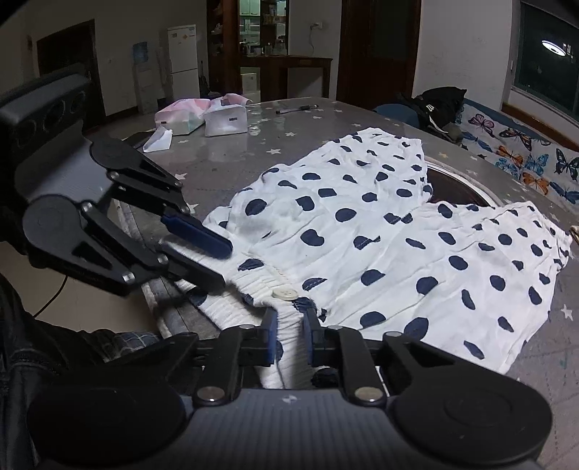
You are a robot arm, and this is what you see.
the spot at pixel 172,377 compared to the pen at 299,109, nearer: The spot at pixel 172,377.
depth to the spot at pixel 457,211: 29.8 centimetres.
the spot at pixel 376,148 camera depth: 42.6 centimetres.
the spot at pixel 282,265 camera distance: 21.9 centimetres.
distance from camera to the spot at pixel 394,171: 36.5 centimetres.
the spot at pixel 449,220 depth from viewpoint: 27.9 centimetres.
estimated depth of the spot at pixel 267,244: 23.5 centimetres.
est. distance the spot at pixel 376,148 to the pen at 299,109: 33.3 centimetres.
